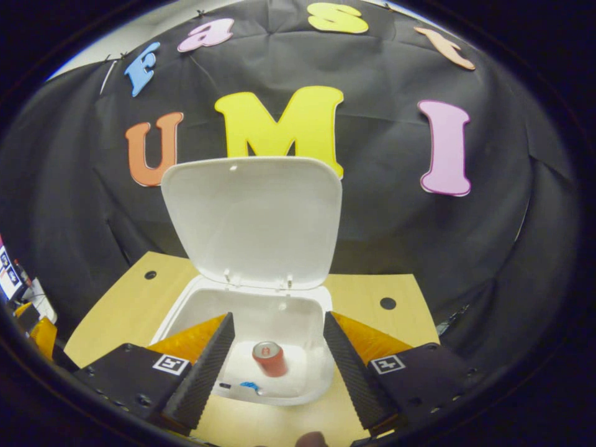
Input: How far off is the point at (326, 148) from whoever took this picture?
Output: 46.6cm.
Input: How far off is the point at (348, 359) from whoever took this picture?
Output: 8.1cm.
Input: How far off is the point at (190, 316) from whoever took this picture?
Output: 21.5cm.
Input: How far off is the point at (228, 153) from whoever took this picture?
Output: 50.6cm.
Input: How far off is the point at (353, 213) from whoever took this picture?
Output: 53.0cm.
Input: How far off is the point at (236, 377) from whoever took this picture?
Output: 25.0cm.
